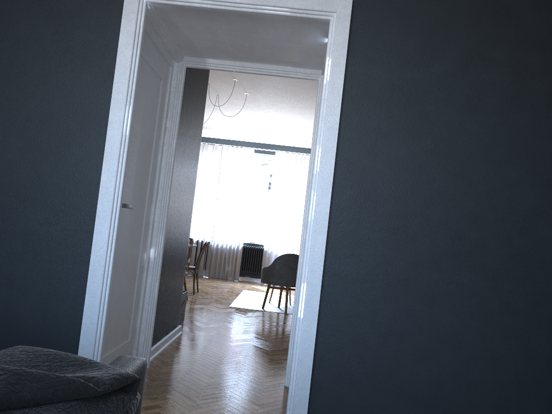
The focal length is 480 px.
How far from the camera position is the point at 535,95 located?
95.3 inches

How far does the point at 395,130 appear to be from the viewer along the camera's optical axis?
7.99 ft

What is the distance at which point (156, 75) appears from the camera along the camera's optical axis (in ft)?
10.2

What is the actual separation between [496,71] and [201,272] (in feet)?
26.8

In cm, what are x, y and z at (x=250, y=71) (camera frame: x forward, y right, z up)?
(343, -18, 103)

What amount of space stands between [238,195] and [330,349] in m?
7.69

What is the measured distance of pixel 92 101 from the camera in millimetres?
2490

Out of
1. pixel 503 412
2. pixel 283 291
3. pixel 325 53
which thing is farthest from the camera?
pixel 283 291

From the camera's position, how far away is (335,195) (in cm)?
243

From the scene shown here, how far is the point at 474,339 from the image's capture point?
2375 millimetres

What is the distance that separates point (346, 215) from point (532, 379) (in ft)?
4.00

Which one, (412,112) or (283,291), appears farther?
(283,291)

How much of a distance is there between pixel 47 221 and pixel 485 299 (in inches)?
88.8

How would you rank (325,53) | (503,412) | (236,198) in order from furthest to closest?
1. (236,198)
2. (325,53)
3. (503,412)

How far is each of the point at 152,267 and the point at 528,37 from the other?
266 centimetres

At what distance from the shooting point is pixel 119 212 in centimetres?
246

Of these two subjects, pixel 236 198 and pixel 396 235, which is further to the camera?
pixel 236 198

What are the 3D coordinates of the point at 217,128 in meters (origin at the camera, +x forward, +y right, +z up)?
(9.43, -1.15, 1.71)

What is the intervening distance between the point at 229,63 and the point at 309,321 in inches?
77.9

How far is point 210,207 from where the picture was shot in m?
10.0

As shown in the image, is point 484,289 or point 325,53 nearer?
point 484,289

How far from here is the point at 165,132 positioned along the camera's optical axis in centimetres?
337

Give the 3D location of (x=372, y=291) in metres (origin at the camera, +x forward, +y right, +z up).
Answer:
(2.40, 0.48, -0.39)
